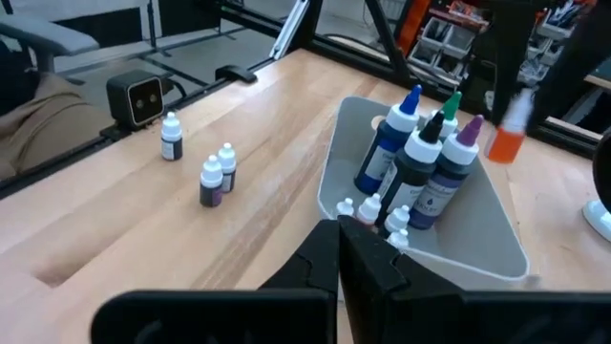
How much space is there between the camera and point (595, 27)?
14.9 cm

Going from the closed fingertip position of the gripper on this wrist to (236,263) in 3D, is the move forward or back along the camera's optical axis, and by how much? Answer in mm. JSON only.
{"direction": "forward", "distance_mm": 126}

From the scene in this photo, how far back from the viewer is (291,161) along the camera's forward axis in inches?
13.73

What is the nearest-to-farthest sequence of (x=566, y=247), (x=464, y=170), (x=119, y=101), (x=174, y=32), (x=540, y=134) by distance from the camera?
(x=464, y=170)
(x=119, y=101)
(x=566, y=247)
(x=540, y=134)
(x=174, y=32)

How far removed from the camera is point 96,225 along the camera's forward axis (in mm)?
230

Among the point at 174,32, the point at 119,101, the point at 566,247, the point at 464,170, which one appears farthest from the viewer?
the point at 174,32

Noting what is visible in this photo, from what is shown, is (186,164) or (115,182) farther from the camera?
(186,164)

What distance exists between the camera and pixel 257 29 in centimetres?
68.9

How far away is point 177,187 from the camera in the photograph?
278 mm

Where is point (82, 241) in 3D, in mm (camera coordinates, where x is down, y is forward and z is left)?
(48, 218, 159)

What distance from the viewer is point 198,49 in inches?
101.50

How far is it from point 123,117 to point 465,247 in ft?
1.116

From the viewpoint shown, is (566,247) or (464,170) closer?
(464,170)

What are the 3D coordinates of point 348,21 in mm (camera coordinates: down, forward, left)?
(-1582, 3232, -434)

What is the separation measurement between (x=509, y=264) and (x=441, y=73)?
0.571 m

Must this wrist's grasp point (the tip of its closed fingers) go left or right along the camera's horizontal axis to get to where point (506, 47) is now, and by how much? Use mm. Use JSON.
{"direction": "right", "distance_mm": 101}

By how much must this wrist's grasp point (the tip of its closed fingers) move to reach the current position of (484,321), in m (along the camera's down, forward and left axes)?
(-0.001, -0.073, -0.010)

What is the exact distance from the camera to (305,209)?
0.296 metres

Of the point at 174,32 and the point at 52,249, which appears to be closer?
the point at 52,249

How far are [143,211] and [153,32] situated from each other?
2.582m

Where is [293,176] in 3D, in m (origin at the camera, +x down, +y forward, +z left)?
(0.003, 0.330, 0.015)

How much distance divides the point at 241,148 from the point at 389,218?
0.583 feet

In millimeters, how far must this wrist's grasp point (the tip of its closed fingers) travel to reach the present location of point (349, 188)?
225

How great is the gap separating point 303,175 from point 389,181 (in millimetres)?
99

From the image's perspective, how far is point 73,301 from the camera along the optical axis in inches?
7.34

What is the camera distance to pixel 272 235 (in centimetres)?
26.3

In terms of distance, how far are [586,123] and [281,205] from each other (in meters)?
2.342
